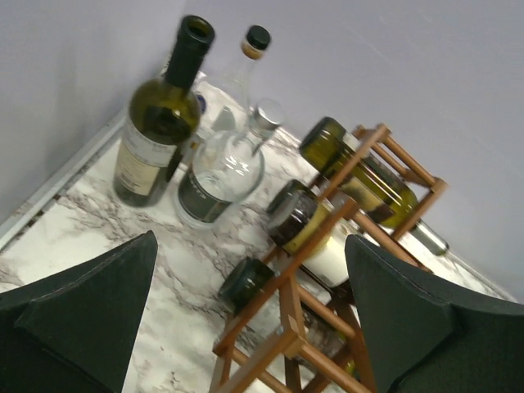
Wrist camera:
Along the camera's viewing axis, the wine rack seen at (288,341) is 0.24 metres out.
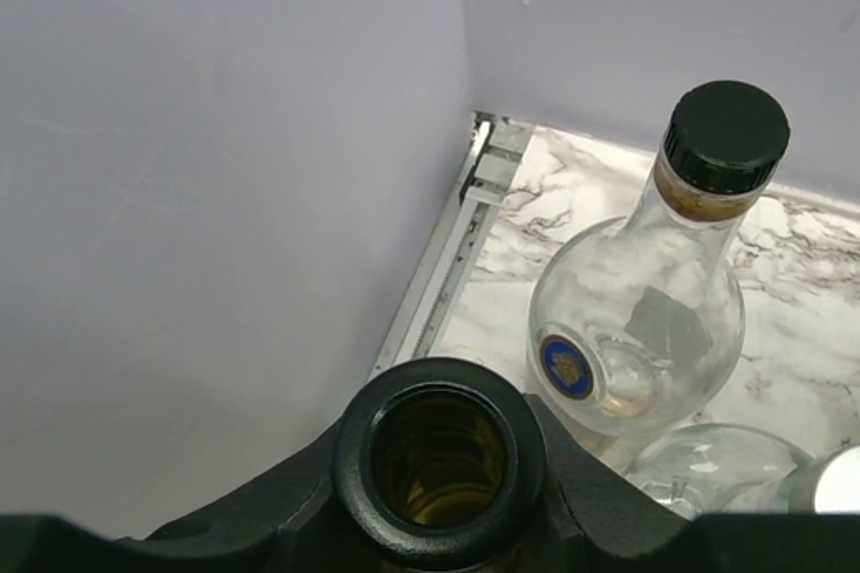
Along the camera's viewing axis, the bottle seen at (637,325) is 0.24 metres out.
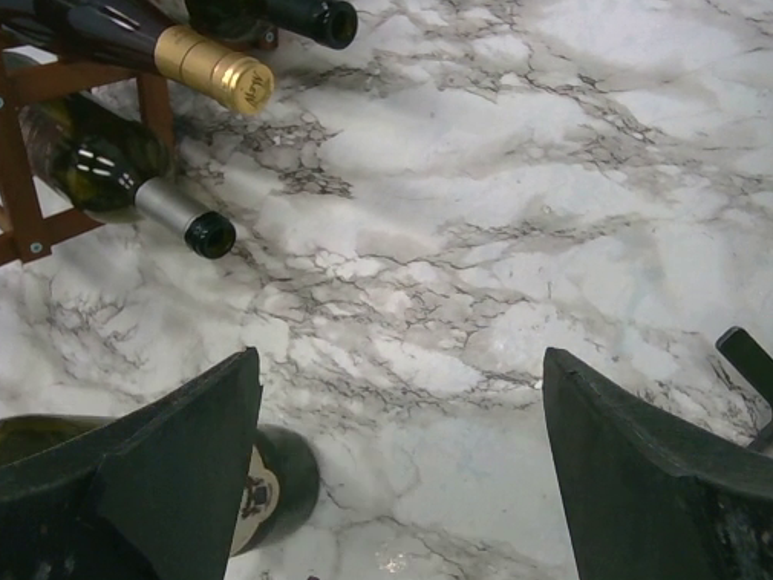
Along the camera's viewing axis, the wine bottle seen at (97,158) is 0.39 metres out.
